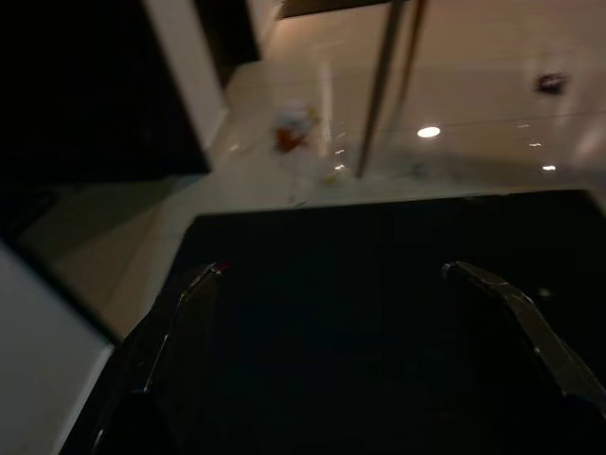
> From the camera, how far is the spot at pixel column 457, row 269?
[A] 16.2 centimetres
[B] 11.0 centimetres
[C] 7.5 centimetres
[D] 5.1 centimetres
B
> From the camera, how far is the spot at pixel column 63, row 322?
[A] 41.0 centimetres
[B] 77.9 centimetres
B
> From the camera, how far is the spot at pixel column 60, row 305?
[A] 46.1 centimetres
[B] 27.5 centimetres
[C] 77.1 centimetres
C
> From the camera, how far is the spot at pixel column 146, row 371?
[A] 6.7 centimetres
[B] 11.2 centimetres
A
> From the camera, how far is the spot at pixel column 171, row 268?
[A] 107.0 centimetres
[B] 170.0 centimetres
A
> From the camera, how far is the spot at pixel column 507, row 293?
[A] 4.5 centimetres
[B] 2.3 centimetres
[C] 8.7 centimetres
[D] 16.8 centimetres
C
